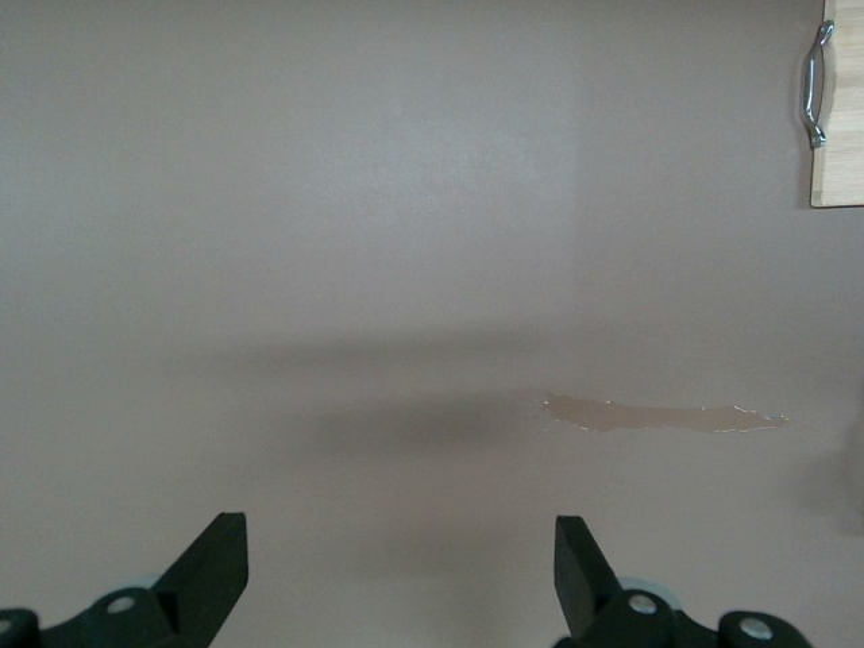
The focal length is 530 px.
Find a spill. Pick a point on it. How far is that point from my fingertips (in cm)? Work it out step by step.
Where the fingertips would meet: pixel (403, 527), depth ≈ 16.4 cm
Spill: pixel (591, 415), depth ≈ 58.0 cm
Forward = object depth - fingertip depth = 58.0 - 16.4 = 41.6 cm
Right of the fingertips ≈ 18.3 cm
Down from the fingertips ≈ 3.2 cm
Total distance = √(forward² + right² + down²) = √(41.6² + 18.3² + 3.2²) = 45.6 cm
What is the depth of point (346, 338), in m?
0.56
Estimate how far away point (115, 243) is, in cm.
52.9
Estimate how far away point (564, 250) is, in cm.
54.7
